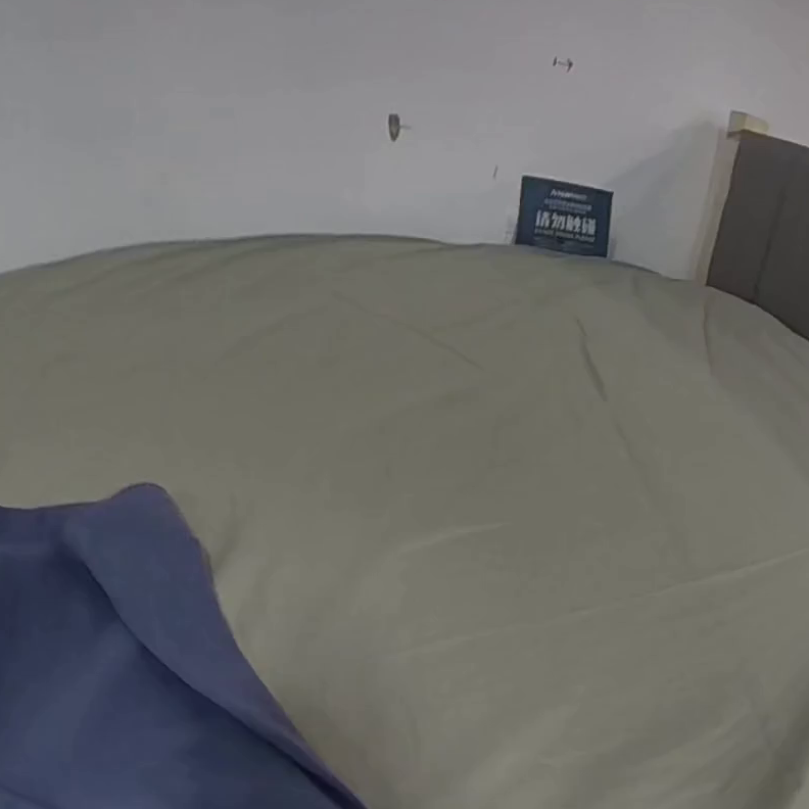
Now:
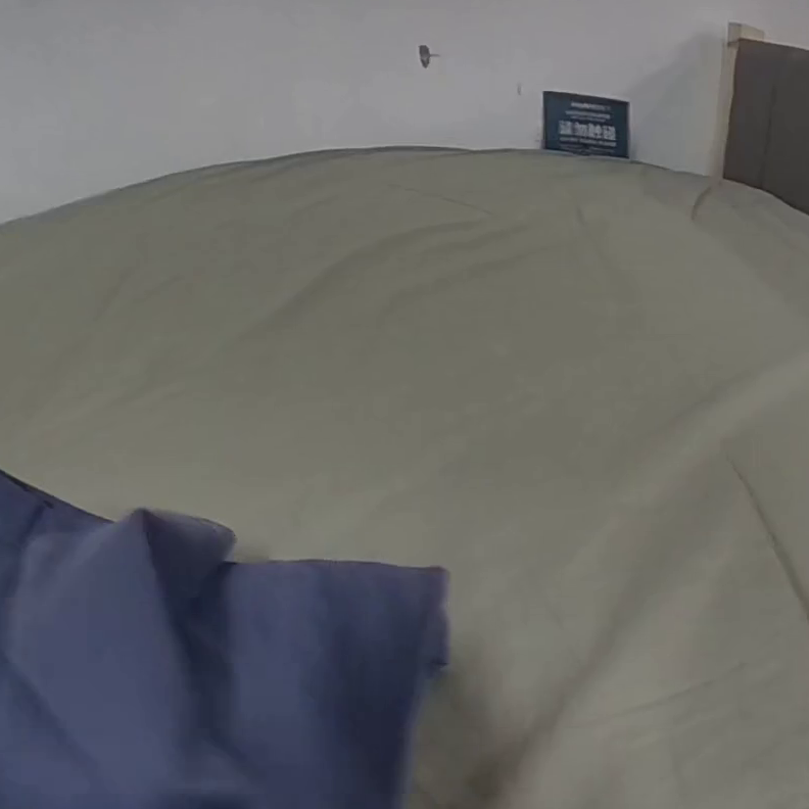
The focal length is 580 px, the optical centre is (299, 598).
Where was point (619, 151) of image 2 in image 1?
[598, 249]
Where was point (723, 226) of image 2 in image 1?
[745, 379]
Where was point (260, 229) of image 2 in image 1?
[188, 379]
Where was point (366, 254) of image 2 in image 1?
[331, 454]
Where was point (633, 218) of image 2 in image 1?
[653, 375]
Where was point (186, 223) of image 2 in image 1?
[95, 351]
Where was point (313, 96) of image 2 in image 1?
[264, 168]
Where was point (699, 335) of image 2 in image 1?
[765, 621]
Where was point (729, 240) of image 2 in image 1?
[758, 406]
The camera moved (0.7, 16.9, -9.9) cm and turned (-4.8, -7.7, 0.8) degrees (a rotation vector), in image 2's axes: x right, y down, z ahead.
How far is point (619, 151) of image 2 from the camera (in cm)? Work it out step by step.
Match in image 1: (598, 249)
Lens distortion: too large to triangulate
Estimated depth ≈ 78.3 cm
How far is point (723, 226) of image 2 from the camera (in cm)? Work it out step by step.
Match in image 1: (745, 379)
Lens distortion: too large to triangulate
Estimated depth ≈ 45.7 cm
